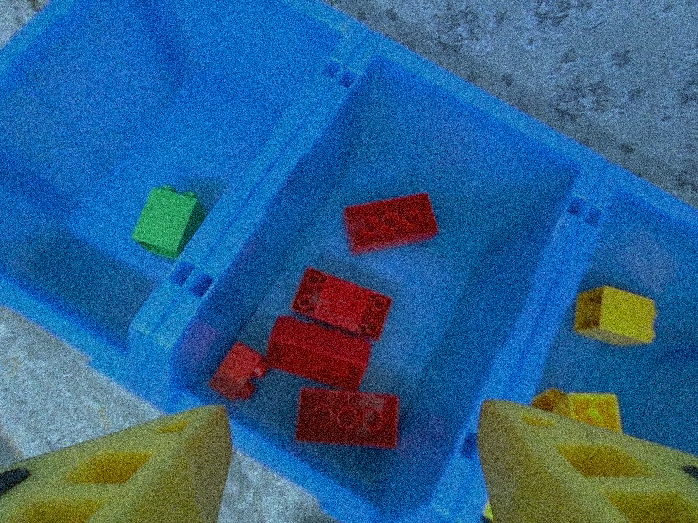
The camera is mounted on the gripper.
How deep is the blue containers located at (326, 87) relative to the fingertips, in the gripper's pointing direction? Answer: 17.8 centimeters
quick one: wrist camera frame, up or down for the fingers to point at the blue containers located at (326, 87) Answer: up
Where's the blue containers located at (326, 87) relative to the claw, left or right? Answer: left
